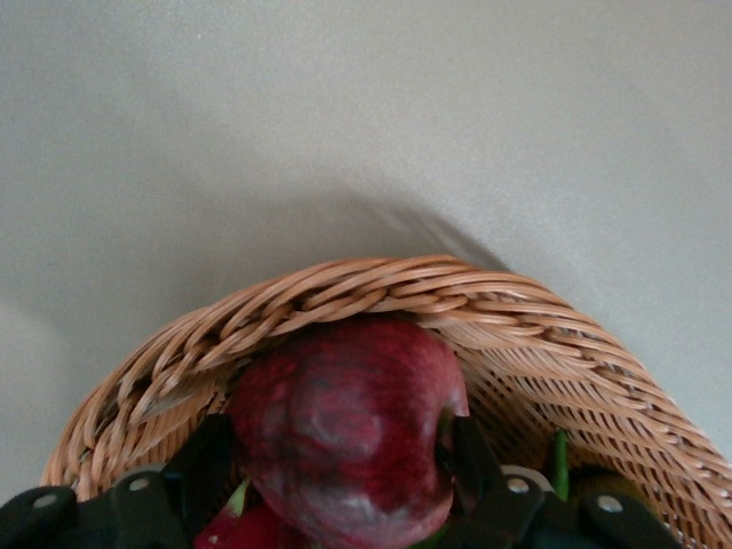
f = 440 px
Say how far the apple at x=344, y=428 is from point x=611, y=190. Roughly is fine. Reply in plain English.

The apple at x=344, y=428 and point x=611, y=190 sit about 157 mm from each other.

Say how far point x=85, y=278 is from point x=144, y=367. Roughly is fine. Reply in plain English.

Point x=85, y=278 and point x=144, y=367 sit about 84 mm from each other.

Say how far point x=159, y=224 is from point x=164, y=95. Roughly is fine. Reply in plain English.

Point x=159, y=224 and point x=164, y=95 sit about 50 mm from each other.

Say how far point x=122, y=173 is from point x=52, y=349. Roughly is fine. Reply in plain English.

Point x=122, y=173 and point x=52, y=349 sit about 86 mm from each other.

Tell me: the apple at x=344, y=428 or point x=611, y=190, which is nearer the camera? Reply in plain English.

Between the apple at x=344, y=428 and point x=611, y=190, the one that comes first in depth is the apple at x=344, y=428.

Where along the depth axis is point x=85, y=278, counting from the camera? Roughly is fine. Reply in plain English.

The z-distance from the camera to point x=85, y=278 is 184 mm.

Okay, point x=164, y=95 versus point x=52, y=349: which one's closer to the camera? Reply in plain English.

Weighing point x=164, y=95 against point x=52, y=349 for camera distance, the nearer is point x=164, y=95.

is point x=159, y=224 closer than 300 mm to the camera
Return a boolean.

true

